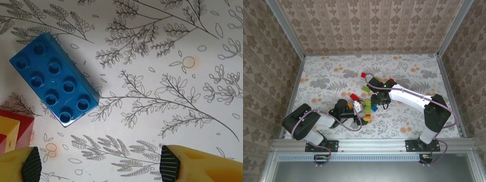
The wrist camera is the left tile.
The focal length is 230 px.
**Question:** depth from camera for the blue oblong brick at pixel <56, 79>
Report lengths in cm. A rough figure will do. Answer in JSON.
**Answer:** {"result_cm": 16}

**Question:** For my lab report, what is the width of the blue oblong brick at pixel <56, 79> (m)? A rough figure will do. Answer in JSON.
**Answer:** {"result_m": 0.03}

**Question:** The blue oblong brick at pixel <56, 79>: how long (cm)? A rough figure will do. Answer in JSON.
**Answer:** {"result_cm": 6}

